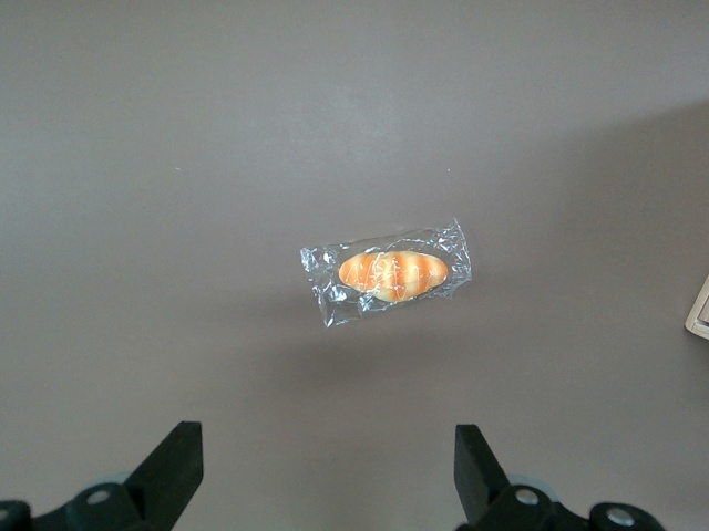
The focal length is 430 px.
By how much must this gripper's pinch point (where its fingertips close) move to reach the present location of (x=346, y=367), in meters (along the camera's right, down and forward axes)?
(-0.002, 0.071, 0.387)

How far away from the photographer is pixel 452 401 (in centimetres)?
55.9

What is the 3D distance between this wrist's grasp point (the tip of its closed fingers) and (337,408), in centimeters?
41.4

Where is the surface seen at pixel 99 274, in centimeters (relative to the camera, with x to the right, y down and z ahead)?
(-32.3, 0.4, 53.4)

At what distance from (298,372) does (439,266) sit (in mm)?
223

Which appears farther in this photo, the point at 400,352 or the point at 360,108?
the point at 400,352

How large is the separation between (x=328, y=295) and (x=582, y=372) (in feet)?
1.134

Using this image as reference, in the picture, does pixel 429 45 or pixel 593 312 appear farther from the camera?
pixel 593 312

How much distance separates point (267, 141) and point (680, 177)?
1.663 ft

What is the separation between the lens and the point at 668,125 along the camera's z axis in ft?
1.689

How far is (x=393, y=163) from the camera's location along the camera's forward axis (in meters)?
0.520

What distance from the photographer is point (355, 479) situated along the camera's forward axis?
57.3 cm

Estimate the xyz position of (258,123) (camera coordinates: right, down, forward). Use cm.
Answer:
(-11.8, -17.7, 51.2)

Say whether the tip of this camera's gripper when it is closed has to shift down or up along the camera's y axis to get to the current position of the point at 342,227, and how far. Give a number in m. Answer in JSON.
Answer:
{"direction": "up", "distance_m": 0.107}

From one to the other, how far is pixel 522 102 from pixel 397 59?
0.158 m

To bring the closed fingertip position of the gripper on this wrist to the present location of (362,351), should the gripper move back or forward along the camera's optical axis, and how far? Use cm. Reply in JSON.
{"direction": "forward", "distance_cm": 38.4}

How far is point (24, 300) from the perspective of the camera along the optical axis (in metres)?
0.538

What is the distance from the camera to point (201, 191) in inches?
20.54

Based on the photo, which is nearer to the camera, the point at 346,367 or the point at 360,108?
the point at 360,108

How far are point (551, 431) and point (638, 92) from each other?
439 mm

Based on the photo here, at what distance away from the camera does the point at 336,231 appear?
52.9 cm

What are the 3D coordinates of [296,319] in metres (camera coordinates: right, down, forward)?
(-0.077, 0.060, 0.541)

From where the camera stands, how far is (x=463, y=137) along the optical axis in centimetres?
51.6

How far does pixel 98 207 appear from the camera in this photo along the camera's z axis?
0.524 meters

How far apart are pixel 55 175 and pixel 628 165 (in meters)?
0.699
